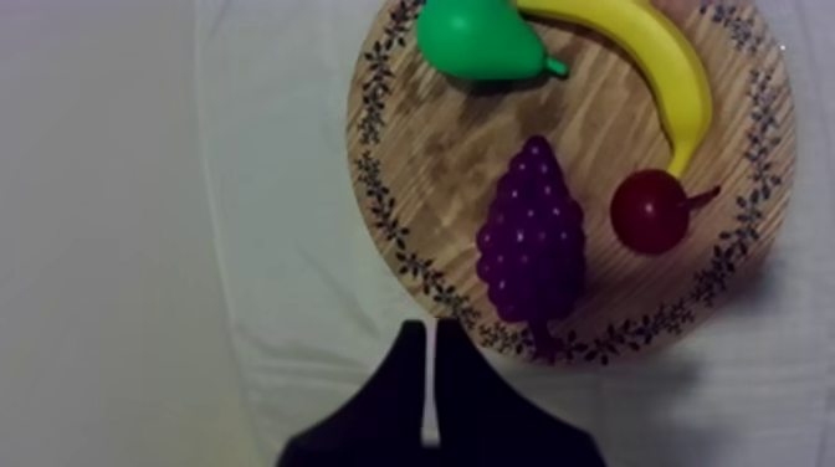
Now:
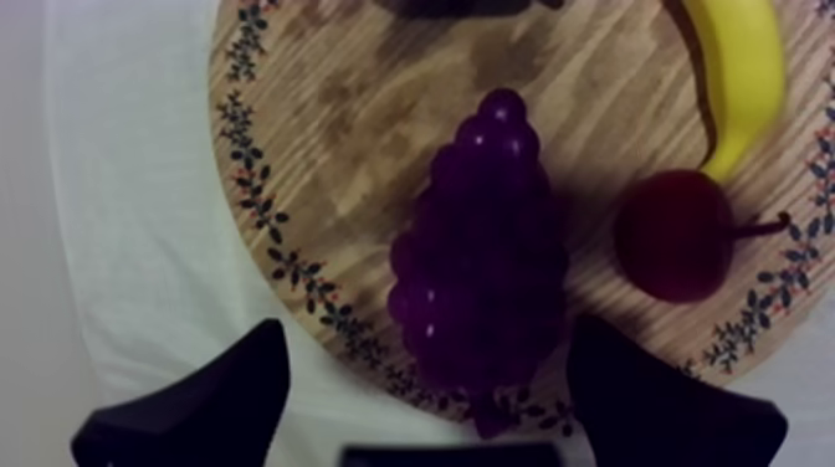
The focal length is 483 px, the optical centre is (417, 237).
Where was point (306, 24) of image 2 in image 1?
[410, 104]
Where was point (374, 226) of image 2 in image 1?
[467, 231]
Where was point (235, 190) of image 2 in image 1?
[371, 216]
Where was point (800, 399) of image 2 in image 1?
[781, 329]
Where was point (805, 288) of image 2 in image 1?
[757, 240]
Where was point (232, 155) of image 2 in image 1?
[368, 193]
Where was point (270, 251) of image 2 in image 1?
[397, 255]
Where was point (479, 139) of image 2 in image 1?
[522, 167]
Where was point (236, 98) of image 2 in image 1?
[368, 155]
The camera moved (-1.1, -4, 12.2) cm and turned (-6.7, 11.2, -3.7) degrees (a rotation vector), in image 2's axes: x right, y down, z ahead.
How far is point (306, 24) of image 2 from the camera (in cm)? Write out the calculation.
Match in image 1: (410, 104)
Lens distortion: too large to triangulate
Depth ≈ 21.4 cm
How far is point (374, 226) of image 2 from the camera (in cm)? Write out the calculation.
Match in image 1: (467, 231)
Lens distortion: small
Without the rotation = (467, 231) rotated by (6.7, -11.2, 3.7) degrees = (374, 174)
Parallax in y = 174 - 226 = -52 px
Pixels from centre = 174 - 237 = -63 px
Depth = (focal length · move down - pixels from centre · move ahead) / parallax = (483 · (-4) - (-63) · 12.2) / (-52) = (-1932 - (-768.6)) / (-52) = -1163.4 / (-52) = 22.4 cm
